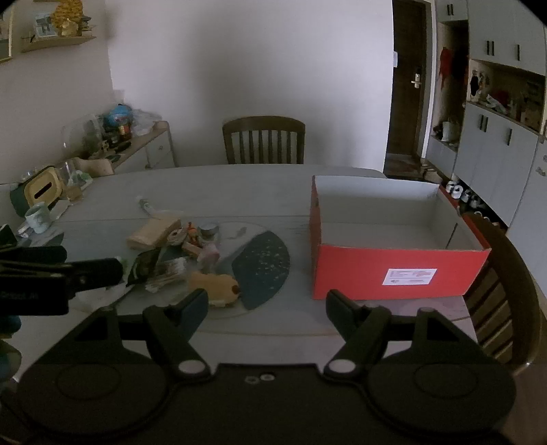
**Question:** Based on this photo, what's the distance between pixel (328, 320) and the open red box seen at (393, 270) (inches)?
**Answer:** 4.5 in.

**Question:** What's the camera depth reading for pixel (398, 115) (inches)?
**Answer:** 100.9 in.

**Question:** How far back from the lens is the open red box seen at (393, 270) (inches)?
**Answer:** 12.4 in.

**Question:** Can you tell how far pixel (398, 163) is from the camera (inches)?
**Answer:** 104.7 in.

